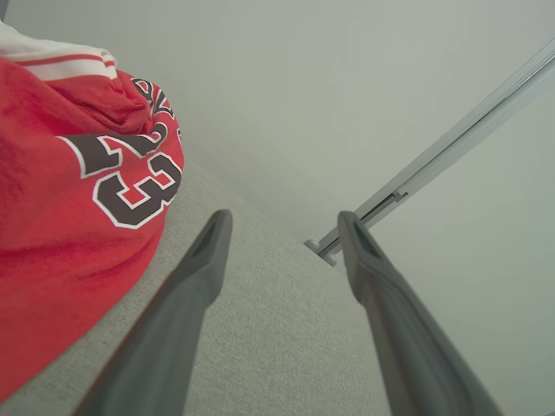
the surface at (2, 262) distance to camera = 16 cm.
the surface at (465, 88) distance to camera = 56 cm.
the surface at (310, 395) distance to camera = 26 cm.
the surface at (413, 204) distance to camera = 69 cm.
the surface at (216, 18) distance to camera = 57 cm.
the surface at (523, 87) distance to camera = 54 cm.
